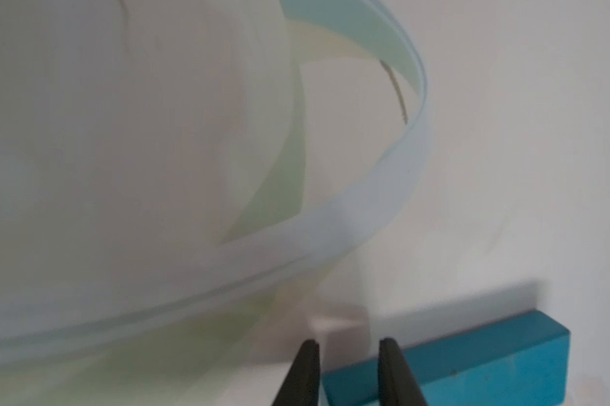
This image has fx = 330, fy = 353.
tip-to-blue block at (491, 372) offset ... Right by 4.6 cm / down by 1.6 cm / forward by 0.7 cm
